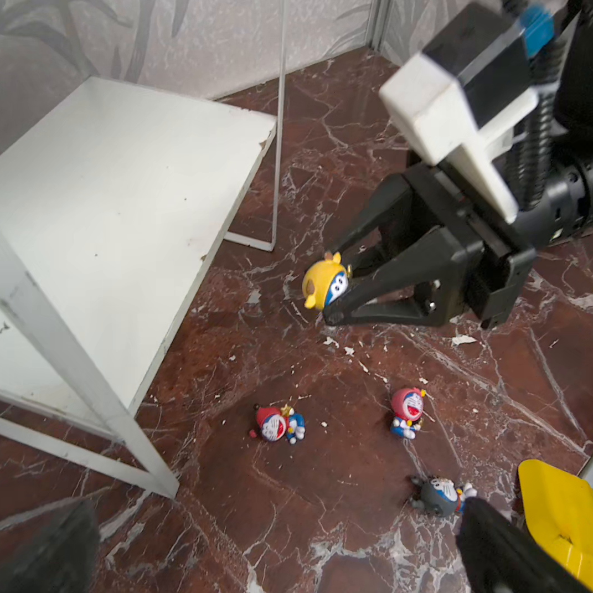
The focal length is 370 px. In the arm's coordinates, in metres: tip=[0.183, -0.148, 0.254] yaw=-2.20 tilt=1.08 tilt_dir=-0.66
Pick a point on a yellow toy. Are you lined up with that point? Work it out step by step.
Yellow toy: at (326, 283)
Where the gripper would land if lowered straight down: (258, 570)
Gap right in the image ≈ 0.035 m
Gap up in the image ≈ 0.124 m
Image right, in the arm's axes = (cos(yaw), sin(yaw)) = (cos(-2.20), sin(-2.20)) = (-0.589, -0.808)
Image up, in the arm's axes = (-sin(yaw), cos(yaw)) = (0.808, -0.589)
Move = gap right × image right + gap up × image up = 0.035 × (-0.589, -0.808) + 0.124 × (0.808, -0.589) = (0.080, -0.101) m
New position = tip + move = (0.183, -0.148) + (0.080, -0.101) = (0.263, -0.249) m
Length of the move = √(0.080² + (-0.101)²) = 0.129 m
Lined up (within 0.02 m)? 0.129 ≥ 0.02, so no
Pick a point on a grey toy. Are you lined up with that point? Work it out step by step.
Grey toy: at (441, 499)
Where the gripper would land if lowered straight down: (258, 570)
Gap right in the image ≈ 0.149 m
Gap up in the image ≈ 0.043 m
Image right, in the arm's axes = (cos(yaw), sin(yaw)) = (cos(-2.20), sin(-2.20)) = (-0.589, -0.808)
Image up, in the arm's axes = (-sin(yaw), cos(yaw)) = (0.808, -0.589)
Move = gap right × image right + gap up × image up = 0.149 × (-0.589, -0.808) + 0.043 × (0.808, -0.589) = (-0.053, -0.146) m
New position = tip + move = (0.183, -0.148) + (-0.053, -0.146) = (0.130, -0.294) m
Length of the move = √((-0.053)² + (-0.146)²) = 0.155 m
Lined up (within 0.02 m)? 0.155 ≥ 0.02, so no
